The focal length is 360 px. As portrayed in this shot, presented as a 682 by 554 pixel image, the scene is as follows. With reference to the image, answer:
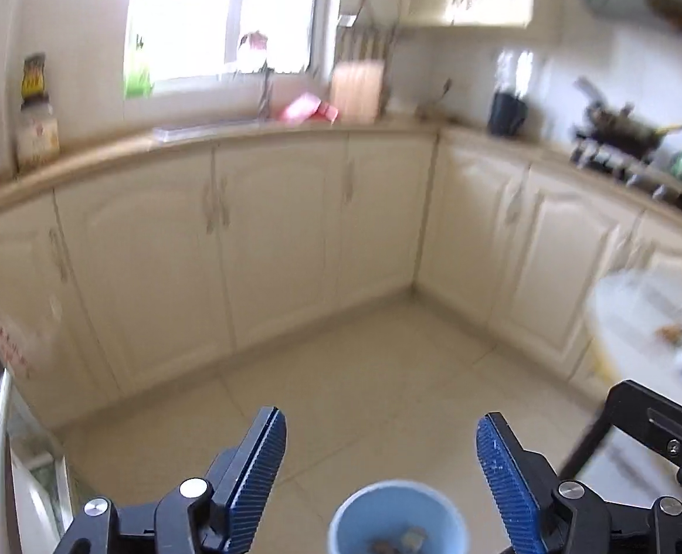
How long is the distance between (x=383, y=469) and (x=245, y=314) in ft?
2.182

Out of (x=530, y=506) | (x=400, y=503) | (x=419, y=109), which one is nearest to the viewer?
(x=530, y=506)

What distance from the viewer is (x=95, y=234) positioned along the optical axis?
0.804 metres

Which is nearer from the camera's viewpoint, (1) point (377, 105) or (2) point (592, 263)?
(2) point (592, 263)

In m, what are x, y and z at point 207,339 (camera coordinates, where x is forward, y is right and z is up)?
(1.164, -0.443, -0.193)

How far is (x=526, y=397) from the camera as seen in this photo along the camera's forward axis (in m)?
1.188

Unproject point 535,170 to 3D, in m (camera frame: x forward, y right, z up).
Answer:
(1.077, 0.624, 0.370)

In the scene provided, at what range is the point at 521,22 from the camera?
116.2 cm

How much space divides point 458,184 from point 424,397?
809mm

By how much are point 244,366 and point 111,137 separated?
3.424 ft

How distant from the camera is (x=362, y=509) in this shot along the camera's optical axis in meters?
0.638

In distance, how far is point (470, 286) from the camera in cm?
145.5

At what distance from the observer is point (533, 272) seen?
3.886 ft

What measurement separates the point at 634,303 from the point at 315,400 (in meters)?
0.979

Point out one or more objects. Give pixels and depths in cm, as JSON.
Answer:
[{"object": "pan", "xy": [622, 132], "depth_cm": 90.3}, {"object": "light blue bin", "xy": [397, 543], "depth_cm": 67.8}]

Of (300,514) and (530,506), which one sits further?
(300,514)

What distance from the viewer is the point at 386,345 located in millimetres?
1433

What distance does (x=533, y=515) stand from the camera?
0.061 metres
